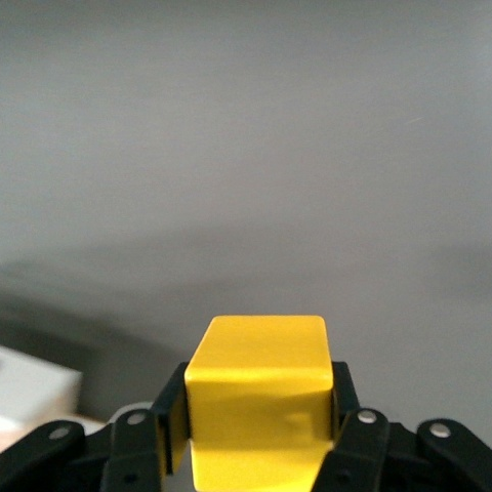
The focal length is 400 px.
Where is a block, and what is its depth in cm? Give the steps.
Pixel: (258, 378)
Opposite edges: (189, 403), (330, 403)
Apparent size = 330 − 189 = 141 px
Real size ≈ 4.8 cm
Depth = focal length × real size / apparent size = 400 × 4.8 / 141 = 13.6 cm
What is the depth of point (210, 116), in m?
0.40
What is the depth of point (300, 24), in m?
0.36
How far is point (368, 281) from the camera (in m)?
0.43
